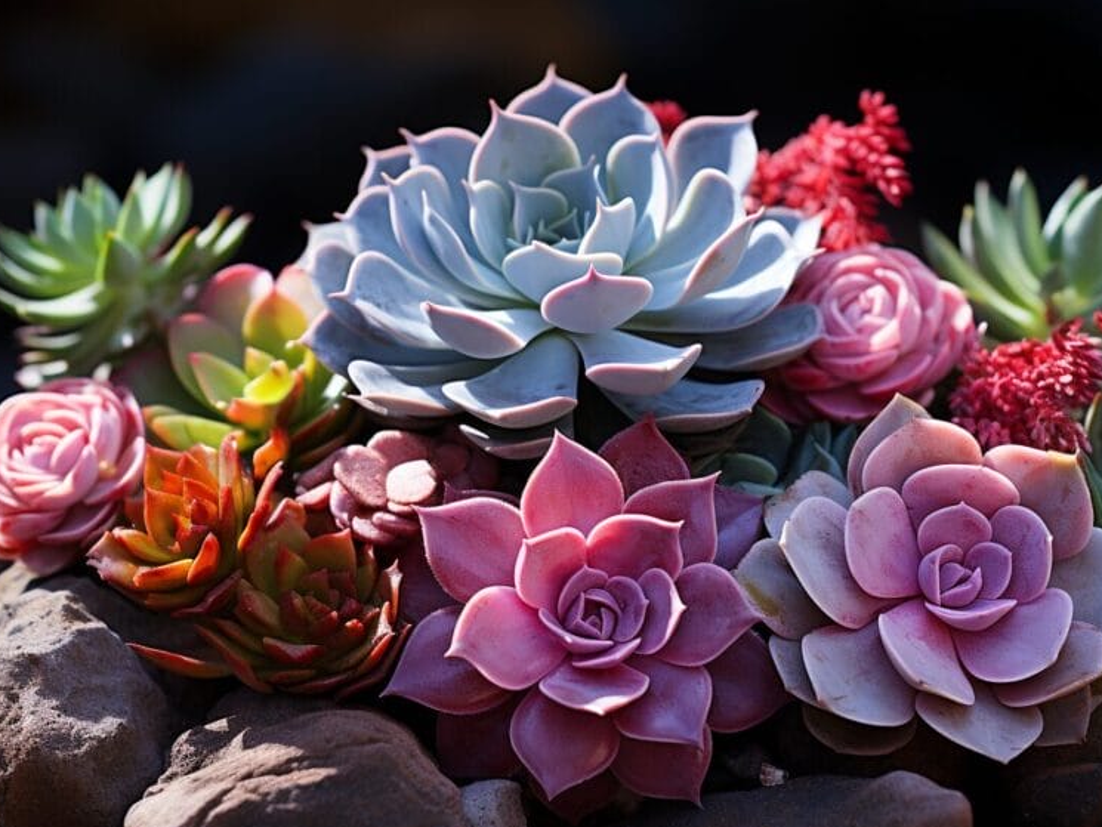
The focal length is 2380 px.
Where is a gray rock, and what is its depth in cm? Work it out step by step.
Position in the image: (298, 780)
Opposite edges: (153, 786), (454, 786)
Apparent span = 454 - 153 = 301 px
Physical span ≈ 7.5 cm
Depth = focal length * physical span / apparent span = 2380 * 7.5 / 301 = 59.3 cm
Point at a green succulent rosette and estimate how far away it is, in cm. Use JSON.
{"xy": [1079, 269], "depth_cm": 74.6}
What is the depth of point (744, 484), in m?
0.664
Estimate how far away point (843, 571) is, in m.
0.625
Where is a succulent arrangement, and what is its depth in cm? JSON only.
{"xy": [648, 443], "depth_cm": 64.0}
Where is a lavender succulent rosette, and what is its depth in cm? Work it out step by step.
Position in the image: (559, 271)
Opposite edges: (318, 284), (809, 249)
Apparent span = sqrt((809 - 318)^2 + (284 - 249)^2) = 492 px
Physical span ≈ 13.8 cm
Depth = focal length * physical span / apparent span = 2380 * 13.8 / 492 = 66.8 cm
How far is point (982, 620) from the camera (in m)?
0.614
